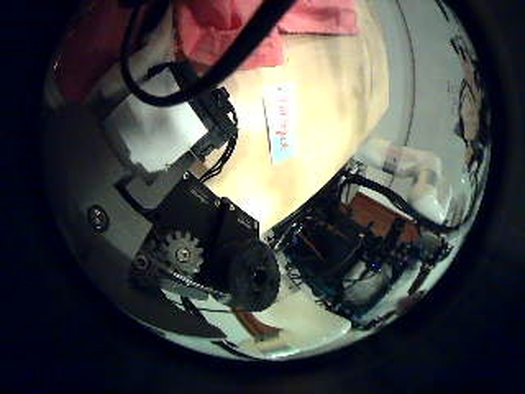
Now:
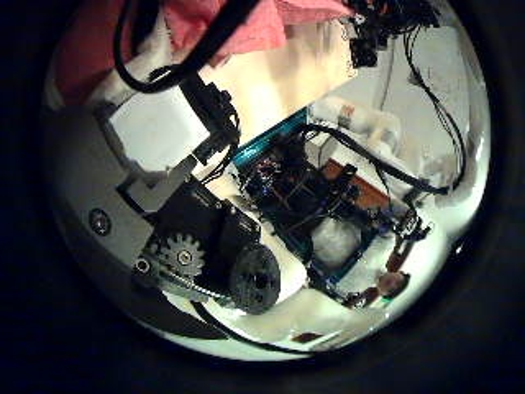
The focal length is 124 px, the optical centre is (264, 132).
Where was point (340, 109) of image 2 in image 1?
[386, 153]
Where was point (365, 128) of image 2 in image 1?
[410, 172]
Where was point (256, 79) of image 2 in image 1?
[312, 141]
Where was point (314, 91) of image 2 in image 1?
[360, 137]
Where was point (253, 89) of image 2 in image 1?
[308, 154]
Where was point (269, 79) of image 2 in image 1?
[325, 137]
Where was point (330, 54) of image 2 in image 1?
[372, 92]
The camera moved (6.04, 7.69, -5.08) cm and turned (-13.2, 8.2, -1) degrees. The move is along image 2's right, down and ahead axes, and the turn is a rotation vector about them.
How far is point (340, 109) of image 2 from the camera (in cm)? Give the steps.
In image 1: (386, 153)
Lens distortion: too large to triangulate
Estimated depth: about 36.7 cm
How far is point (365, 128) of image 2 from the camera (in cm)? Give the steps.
In image 1: (410, 172)
Lens distortion: too large to triangulate
Estimated depth: about 31.4 cm
